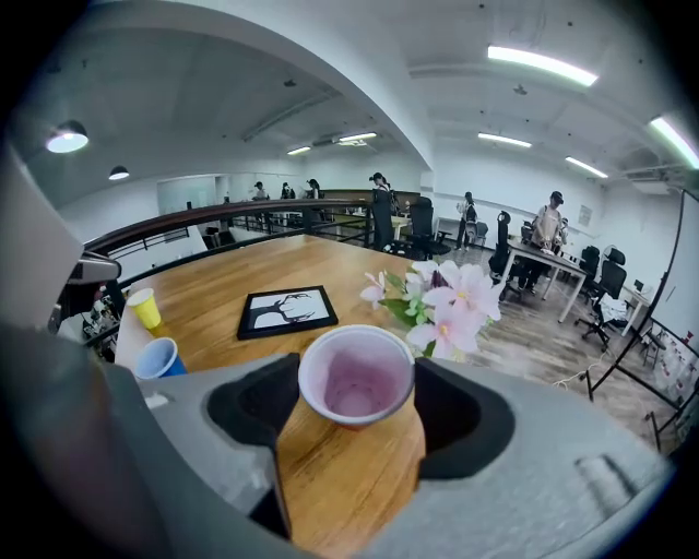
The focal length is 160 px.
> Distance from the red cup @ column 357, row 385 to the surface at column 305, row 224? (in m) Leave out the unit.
1.313
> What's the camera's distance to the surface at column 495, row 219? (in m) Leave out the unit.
3.715
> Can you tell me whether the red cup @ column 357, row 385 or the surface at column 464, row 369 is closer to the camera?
surface at column 464, row 369
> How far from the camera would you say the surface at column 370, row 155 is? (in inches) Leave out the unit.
195.4
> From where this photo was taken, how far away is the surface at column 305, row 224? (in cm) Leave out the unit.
126.5
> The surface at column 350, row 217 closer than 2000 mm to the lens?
No.
